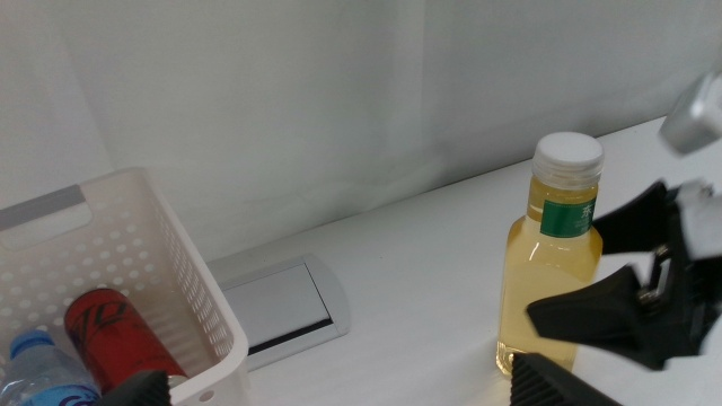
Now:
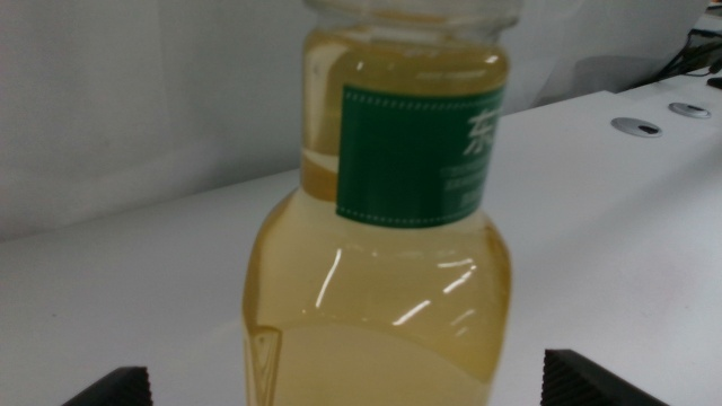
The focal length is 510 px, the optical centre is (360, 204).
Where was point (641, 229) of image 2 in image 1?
out of view
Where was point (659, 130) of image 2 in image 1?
out of view
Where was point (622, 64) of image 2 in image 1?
out of view
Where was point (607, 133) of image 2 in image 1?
out of view
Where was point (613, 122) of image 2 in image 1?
out of view
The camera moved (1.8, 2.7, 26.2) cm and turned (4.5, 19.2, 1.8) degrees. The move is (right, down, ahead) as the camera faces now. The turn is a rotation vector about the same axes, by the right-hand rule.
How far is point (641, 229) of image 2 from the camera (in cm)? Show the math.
Same point in image 1: out of view, so can't triangulate
Depth by eye: about 35.5 cm
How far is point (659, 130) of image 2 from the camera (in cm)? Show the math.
Same point in image 1: out of view, so can't triangulate
Depth by eye: about 51.1 cm
